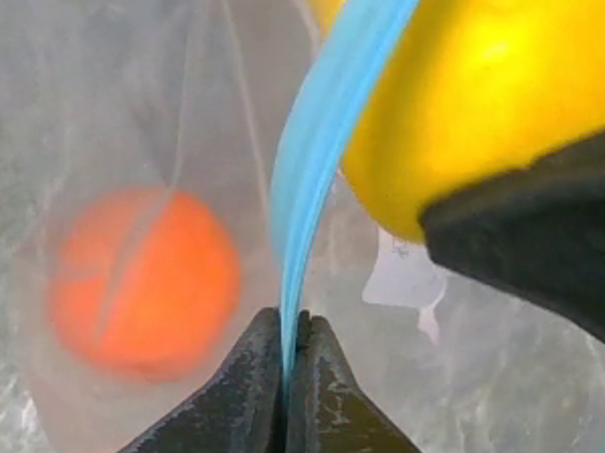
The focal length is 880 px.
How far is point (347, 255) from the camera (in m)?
0.426
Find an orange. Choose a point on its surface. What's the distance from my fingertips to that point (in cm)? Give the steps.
Where the fingertips would meet: pixel (297, 328), depth ≈ 14.9 cm
Orange: pixel (142, 296), depth ≈ 39.9 cm
Forward = object depth − fingertip depth = 39.9 − 14.9 = 25.0 cm
Right of the fingertips ≈ -8.1 cm
Down from the fingertips ≈ 1.5 cm
Total distance = √(forward² + right² + down²) = √(25.0² + (-8.1)² + 1.5²) = 26.3 cm
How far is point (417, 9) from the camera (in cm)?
14.5
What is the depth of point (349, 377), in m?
0.112
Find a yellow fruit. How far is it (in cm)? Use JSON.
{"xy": [553, 43], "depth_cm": 13.9}
